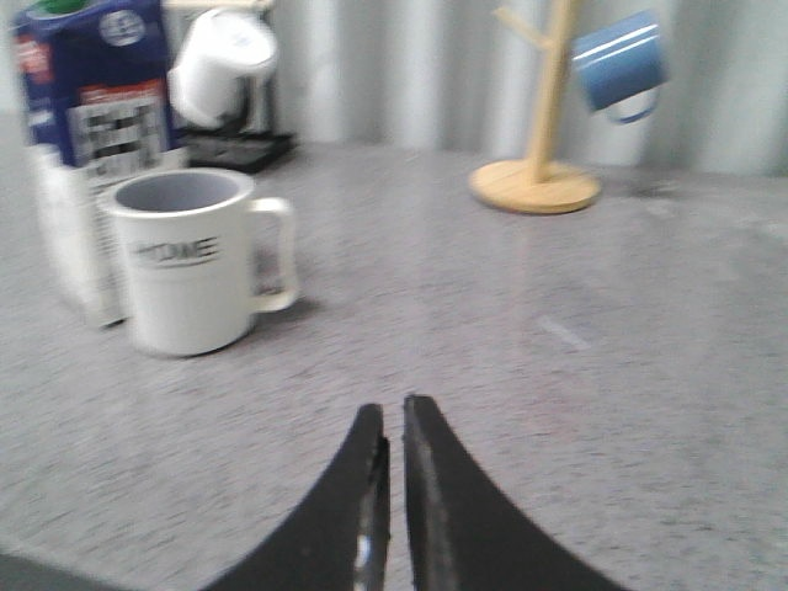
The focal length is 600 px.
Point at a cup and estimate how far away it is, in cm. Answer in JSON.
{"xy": [181, 224], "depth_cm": 32.4}
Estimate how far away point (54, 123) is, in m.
0.35
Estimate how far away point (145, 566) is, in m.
0.24
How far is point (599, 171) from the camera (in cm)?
68.6
